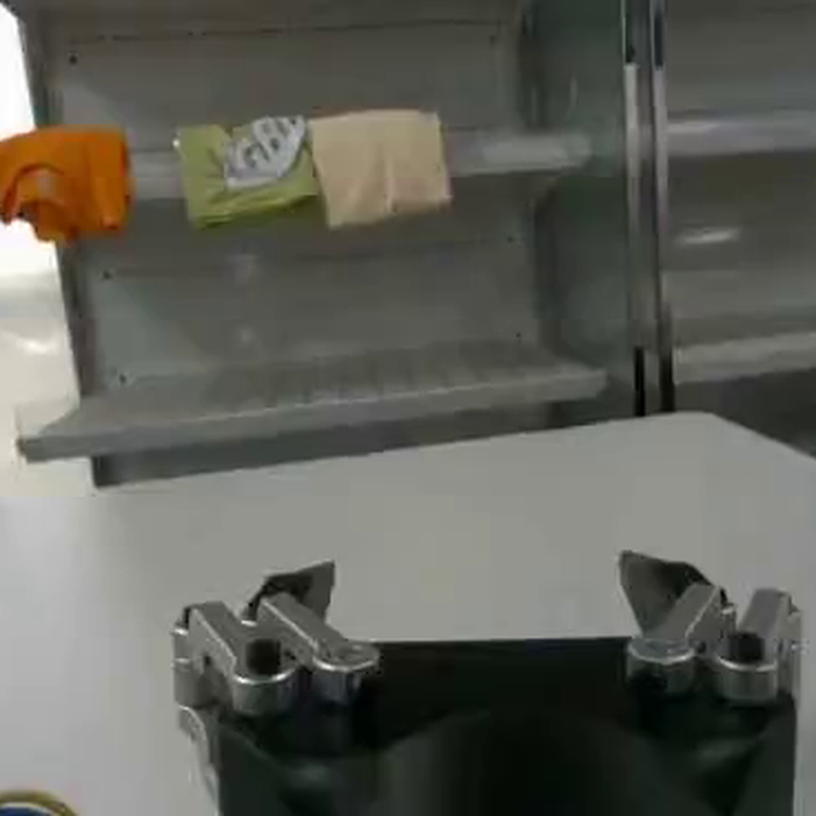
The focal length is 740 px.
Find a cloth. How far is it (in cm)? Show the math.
Pixel: (58, 169)
Opposite edges: (55, 127), (61, 240)
Span in pixels = √((61 - 55)² + (240 - 127)²) = 113 px
Physical span ≈ 15.5 cm
Distance = focal length × physical span / span in pixels = 740 × 15.5 / 113 = 101.5 cm
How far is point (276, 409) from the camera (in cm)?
112.5
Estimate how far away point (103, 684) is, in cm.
31.0
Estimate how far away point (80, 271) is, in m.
1.39
